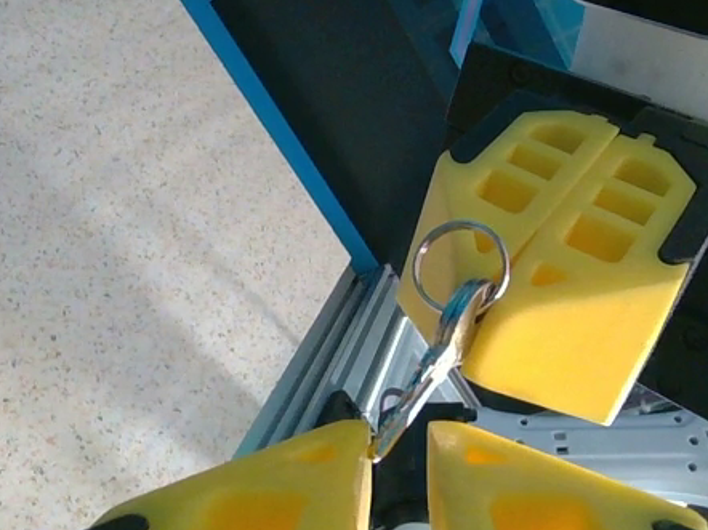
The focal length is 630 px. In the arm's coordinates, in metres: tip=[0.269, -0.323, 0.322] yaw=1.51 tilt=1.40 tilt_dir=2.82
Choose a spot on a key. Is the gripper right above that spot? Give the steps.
Key: at (431, 369)
Going straight down, the gripper lands: left of the picture
Gap right in the picture: about -0.002 m
Gap up in the picture: about 0.011 m
Picture right, in the arm's axes = (cos(yaw), sin(yaw)) = (cos(1.51), sin(1.51)) = (0.061, 0.998)
Picture up, in the arm's axes = (-sin(yaw), cos(yaw)) = (-0.998, 0.061)
Move = gap right * picture right + gap up * picture up = -0.002 * (0.061, 0.998) + 0.011 * (-0.998, 0.061) = (-0.011, -0.001) m
Goal = tip + move = (0.269, -0.323) + (-0.011, -0.001) = (0.258, -0.324) m
Length of the move = sqrt((-0.011)^2 + (-0.001)^2) = 0.011 m
Lined up (within 0.02 m)? 0.011 < 0.02, so yes
